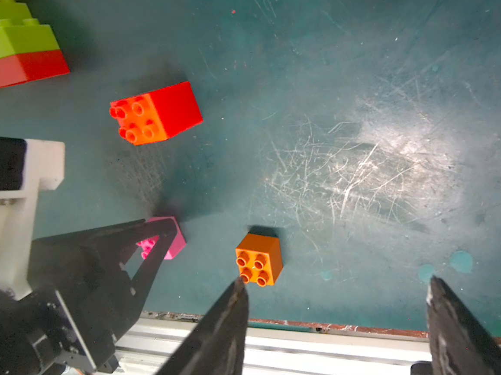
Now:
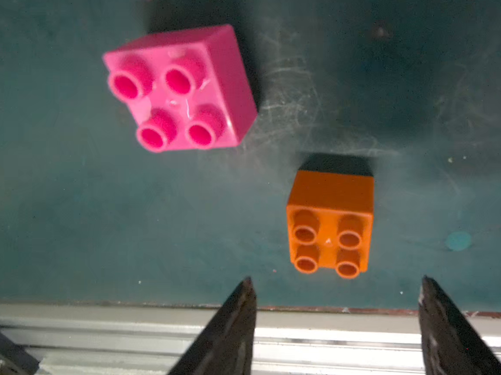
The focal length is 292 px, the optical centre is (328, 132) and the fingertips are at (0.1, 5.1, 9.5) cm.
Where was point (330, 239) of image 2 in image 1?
[252, 265]
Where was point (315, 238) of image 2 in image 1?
[246, 264]
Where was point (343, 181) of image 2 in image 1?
[264, 239]
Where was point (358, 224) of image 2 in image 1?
[263, 258]
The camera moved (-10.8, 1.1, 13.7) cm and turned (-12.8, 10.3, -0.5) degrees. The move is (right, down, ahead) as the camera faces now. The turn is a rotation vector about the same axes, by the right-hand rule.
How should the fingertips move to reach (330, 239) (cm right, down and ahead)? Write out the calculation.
Same point in image 1: (252, 265)
Lens distortion: small
Without the rotation = (252, 265) rotated by (12.8, -10.3, 0.5) degrees = (200, 197)
Shift in x = 200 − 330 = -130 px
Pixels from centre = 200 − 328 = -128 px
Depth = (focal length × move right − pixels from centre × move ahead) ÷ shift = (292 × (-10.8) − (-128) × 13.7) ÷ (-130) = (-3153.6 − (-1753.6)) ÷ (-130) = -1400 ÷ (-130) = 10.8 cm
Right of the camera ≈ 0.0 cm
Down from the camera ≈ 3.7 cm
From the fingertips = (right, down, depth) − fingertips = (0.0, 3.7, 10.8) − (0.1, 5.1, 9.5) = (-0.1, -1.4, 1.3) cm
Between the fingers? no
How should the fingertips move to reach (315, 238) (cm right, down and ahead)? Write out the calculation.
Same point in image 1: (246, 264)
Lens distortion: small
Without the rotation = (246, 264) rotated by (12.8, -10.3, 0.5) degrees = (193, 197)
Shift in x = 193 − 315 = -122 px
Pixels from centre = 193 − 328 = -135 px
Depth = (focal length × move right − pixels from centre × move ahead) ÷ shift = (292 × (-10.8) − (-135) × 13.7) ÷ (-122) = (-3153.6 − (-1849.5)) ÷ (-122) = -1304.1 ÷ (-122) = 10.7 cm
Right of the camera ≈ -0.5 cm
Down from the camera ≈ 3.6 cm
From the fingertips = (right, down, depth) − fingertips = (-0.5, 3.6, 10.7) − (0.1, 5.1, 9.5) = (-0.6, -1.5, 1.2) cm
Between the fingers? no
